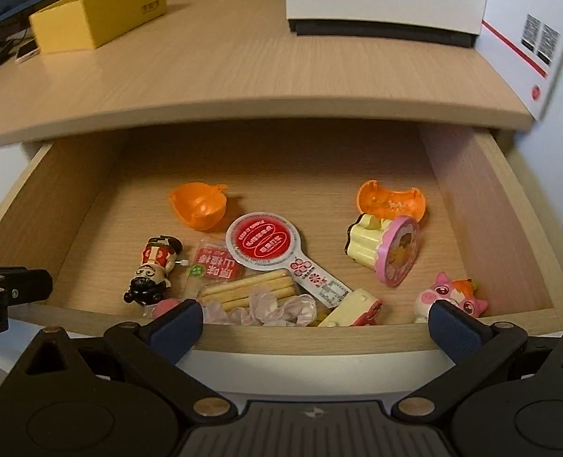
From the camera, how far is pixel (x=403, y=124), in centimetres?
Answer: 41.2 cm
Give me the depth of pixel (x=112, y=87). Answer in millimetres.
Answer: 279 mm
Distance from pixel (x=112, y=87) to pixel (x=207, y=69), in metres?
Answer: 0.094 m
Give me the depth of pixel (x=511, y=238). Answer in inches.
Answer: 7.5 in
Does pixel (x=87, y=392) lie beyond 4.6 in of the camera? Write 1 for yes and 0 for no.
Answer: 0
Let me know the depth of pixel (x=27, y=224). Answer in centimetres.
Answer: 25.3 cm
